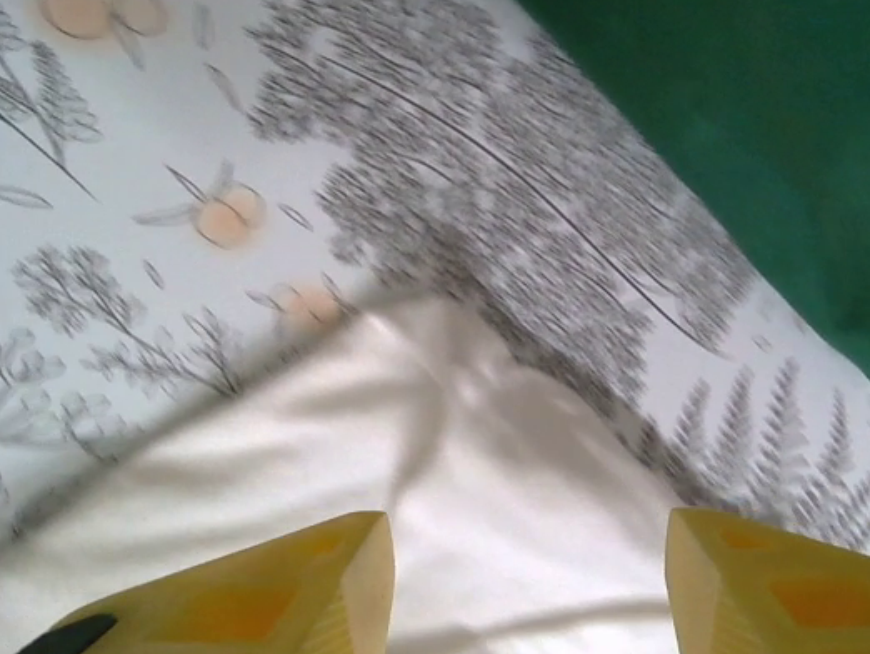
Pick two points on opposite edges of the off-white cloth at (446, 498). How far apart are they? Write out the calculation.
Actual size ≈ 16.8 cm
Edges: (86, 495), (674, 500)
Apparent size = √((674 - 86)² + (500 - 495)²) = 588 px
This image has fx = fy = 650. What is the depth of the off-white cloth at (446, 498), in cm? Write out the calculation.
Distance from the camera = focal length × actual size / apparent size = 650 × 16.8 / 588 = 18.6 cm
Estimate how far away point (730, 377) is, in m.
0.214
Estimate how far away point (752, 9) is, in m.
0.159
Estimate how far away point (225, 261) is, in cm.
14.6
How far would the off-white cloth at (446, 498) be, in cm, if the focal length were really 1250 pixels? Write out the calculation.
Distance from the camera = focal length × actual size / apparent size = 1250 × 16.8 / 588 = 35.7 cm
